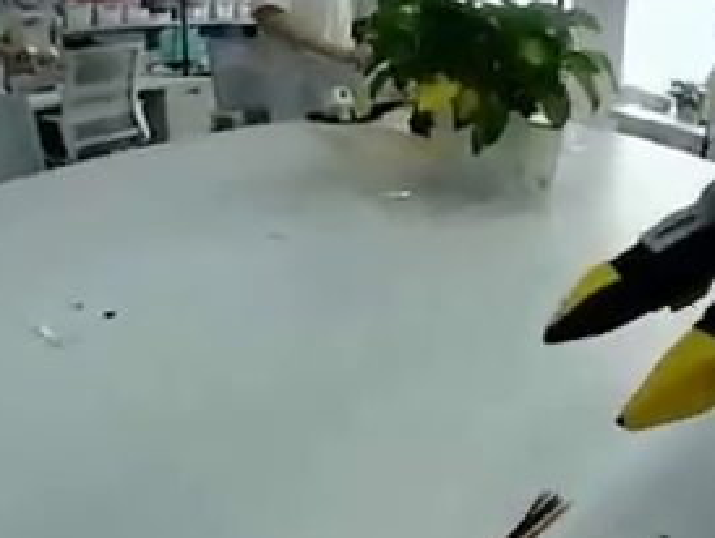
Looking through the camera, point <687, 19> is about 405.8 centimetres away.
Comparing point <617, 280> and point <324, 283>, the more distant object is point <324, 283>.
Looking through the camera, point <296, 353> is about 37.9 centimetres away.
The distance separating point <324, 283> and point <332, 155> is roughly 53.7 centimetres.
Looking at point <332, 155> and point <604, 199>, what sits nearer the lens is point <604, 199>.
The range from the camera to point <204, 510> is 24.2 centimetres.
